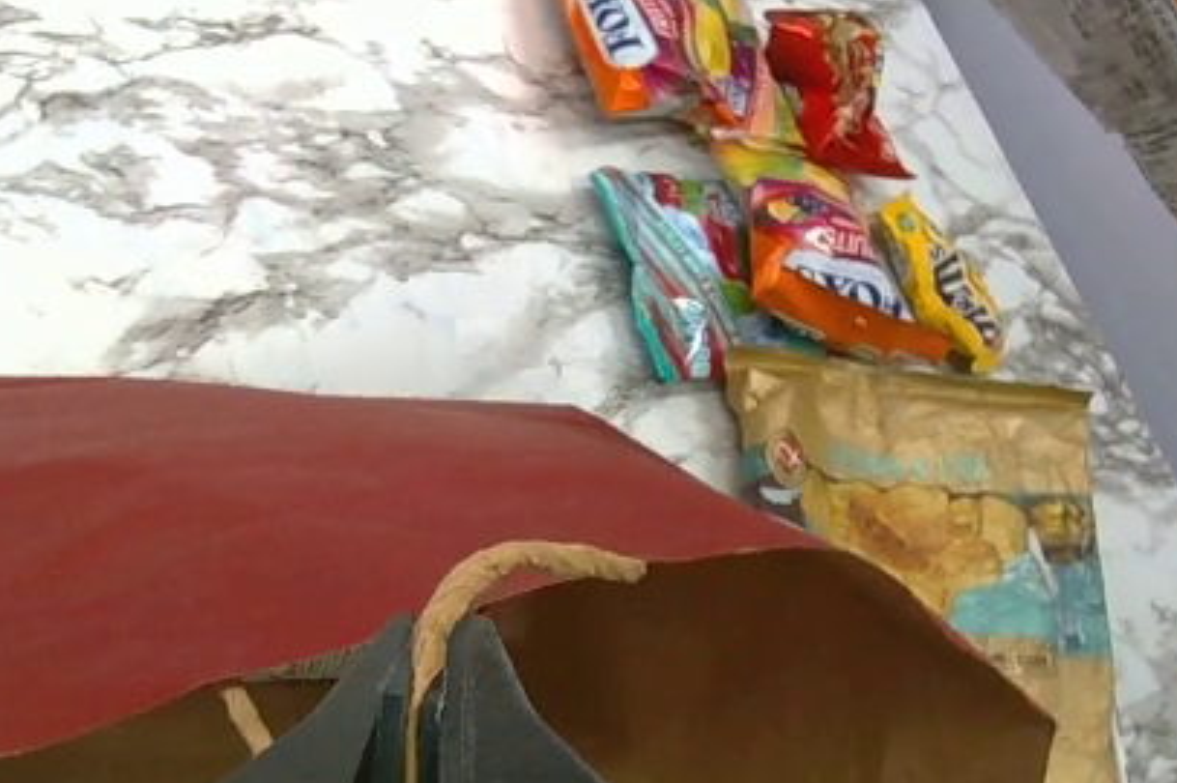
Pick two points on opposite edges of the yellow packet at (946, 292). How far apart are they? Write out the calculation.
Real span ~ 11.9 cm
Edge pixels: (879, 215), (1003, 358)
Span in pixels = sqrt((1003 - 879)**2 + (358 - 215)**2) = 189 px
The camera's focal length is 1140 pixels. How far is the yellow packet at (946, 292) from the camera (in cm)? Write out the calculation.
Depth = focal length * real span / span in pixels = 1140 * 11.9 / 189 = 71.8 cm
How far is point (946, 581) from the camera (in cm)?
58.3
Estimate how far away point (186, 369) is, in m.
0.492
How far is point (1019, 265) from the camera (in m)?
0.788
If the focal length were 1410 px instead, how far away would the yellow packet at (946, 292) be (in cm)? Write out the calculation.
Depth = focal length * real span / span in pixels = 1410 * 11.9 / 189 = 88.8 cm
